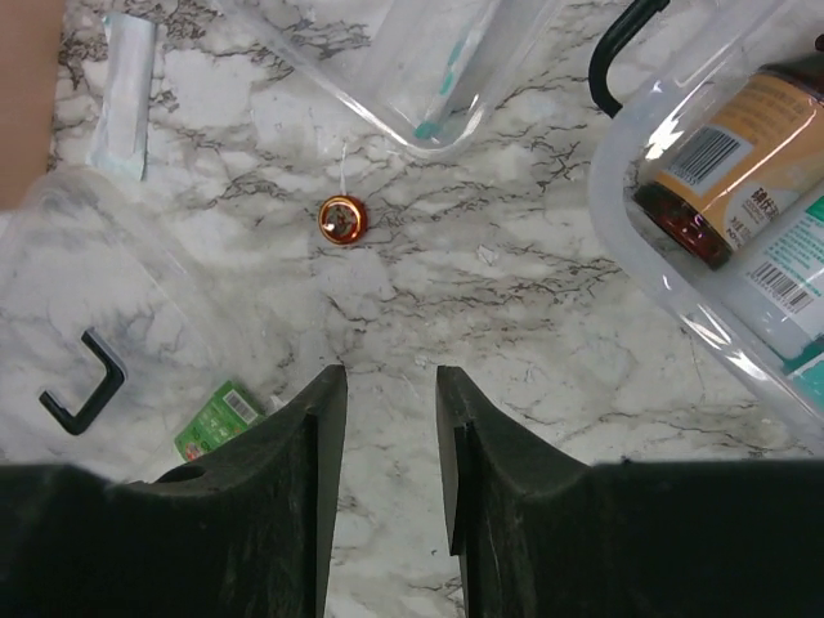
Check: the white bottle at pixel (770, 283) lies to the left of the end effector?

no

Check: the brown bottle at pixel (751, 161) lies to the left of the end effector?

no

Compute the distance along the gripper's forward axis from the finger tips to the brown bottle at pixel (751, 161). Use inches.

2.6 in

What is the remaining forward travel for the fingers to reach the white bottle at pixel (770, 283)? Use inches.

1.6 in

